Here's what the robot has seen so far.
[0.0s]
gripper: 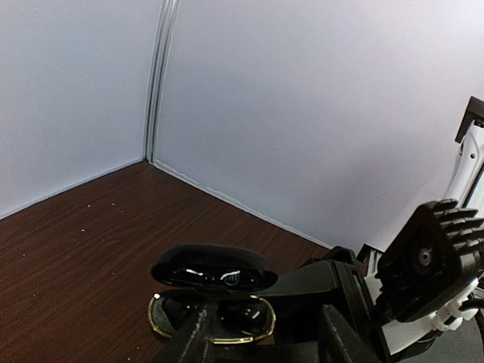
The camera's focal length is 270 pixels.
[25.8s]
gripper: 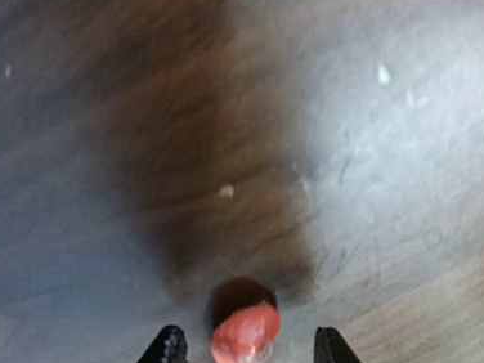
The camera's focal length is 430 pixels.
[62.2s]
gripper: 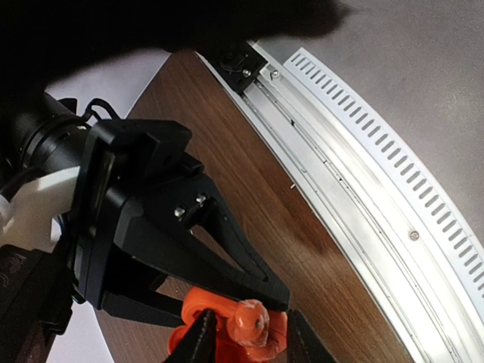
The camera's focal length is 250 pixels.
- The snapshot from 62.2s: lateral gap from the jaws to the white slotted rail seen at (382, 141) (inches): right: 6
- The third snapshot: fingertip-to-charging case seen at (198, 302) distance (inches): 1
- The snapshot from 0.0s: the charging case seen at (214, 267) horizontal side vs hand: left
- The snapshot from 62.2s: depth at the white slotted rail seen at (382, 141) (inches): 10
